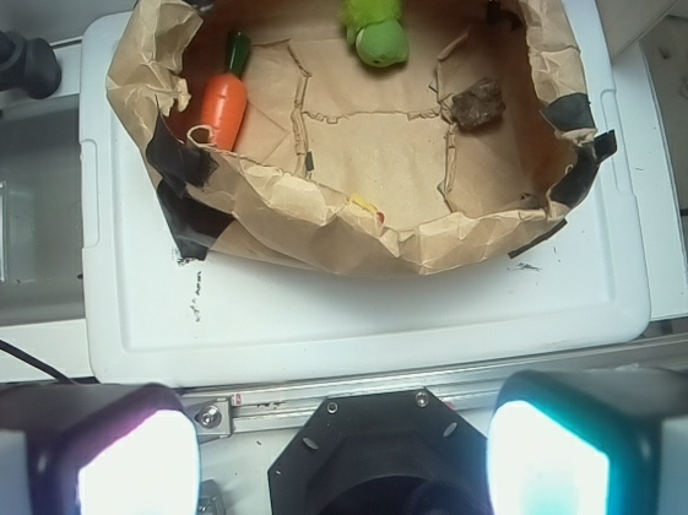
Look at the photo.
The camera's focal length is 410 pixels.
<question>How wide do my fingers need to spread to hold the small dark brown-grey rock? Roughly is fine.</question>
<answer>4 centimetres</answer>
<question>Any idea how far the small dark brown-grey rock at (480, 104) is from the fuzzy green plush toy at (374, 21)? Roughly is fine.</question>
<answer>9 centimetres</answer>
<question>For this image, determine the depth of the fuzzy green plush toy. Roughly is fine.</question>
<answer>27 centimetres</answer>
